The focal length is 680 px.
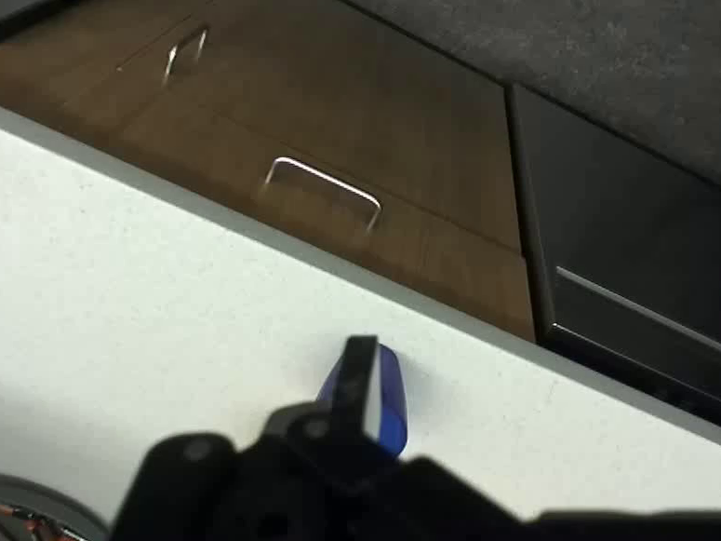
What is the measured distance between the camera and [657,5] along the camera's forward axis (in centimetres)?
113.2

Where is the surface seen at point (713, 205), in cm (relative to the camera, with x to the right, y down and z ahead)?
(58.9, -10.9, 109.5)

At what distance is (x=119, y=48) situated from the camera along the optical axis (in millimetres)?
714

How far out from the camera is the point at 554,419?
1.953ft

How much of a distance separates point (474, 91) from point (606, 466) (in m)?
0.640

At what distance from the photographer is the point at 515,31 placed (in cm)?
119.2

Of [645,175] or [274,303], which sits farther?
[645,175]

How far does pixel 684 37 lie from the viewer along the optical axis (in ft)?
3.780

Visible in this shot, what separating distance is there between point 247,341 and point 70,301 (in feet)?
0.491

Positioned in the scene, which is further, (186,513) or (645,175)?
(645,175)

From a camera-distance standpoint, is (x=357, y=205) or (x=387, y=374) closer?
(x=387, y=374)

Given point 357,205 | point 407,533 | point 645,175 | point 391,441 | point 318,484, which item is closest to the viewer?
point 407,533

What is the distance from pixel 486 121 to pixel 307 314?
54.2 centimetres

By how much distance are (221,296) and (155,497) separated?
46.9cm

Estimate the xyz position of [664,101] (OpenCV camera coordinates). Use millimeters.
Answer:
(560, -313, 1215)

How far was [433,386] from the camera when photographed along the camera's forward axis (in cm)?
59.0

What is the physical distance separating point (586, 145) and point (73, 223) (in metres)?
0.767

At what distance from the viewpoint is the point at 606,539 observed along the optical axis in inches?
3.52

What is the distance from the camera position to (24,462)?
2.379ft

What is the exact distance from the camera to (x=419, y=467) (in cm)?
9.8

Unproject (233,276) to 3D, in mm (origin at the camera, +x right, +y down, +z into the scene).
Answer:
(-100, 5, 550)

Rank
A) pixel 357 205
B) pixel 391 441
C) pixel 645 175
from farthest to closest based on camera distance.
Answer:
pixel 645 175 → pixel 357 205 → pixel 391 441

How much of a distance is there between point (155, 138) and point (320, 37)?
1.452 ft
